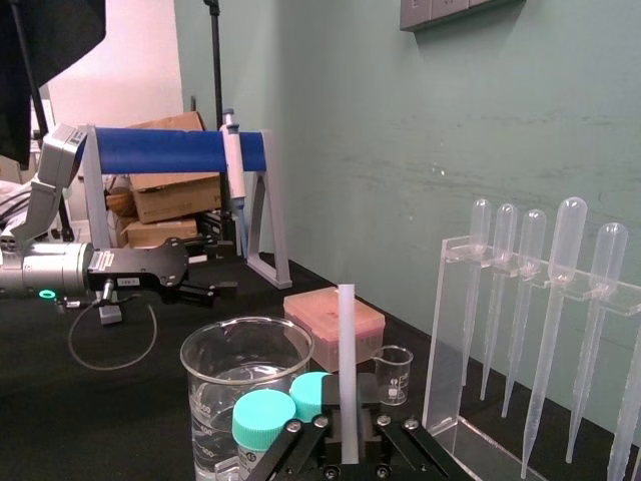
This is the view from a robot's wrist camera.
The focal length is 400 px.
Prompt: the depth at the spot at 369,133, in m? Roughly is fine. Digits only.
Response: 1.00

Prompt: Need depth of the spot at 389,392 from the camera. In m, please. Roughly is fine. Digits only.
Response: 0.40

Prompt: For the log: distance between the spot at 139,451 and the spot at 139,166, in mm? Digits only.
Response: 403

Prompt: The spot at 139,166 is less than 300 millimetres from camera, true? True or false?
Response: False.

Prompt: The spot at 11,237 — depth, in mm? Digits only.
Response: 352

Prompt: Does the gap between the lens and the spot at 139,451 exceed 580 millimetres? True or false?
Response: False.

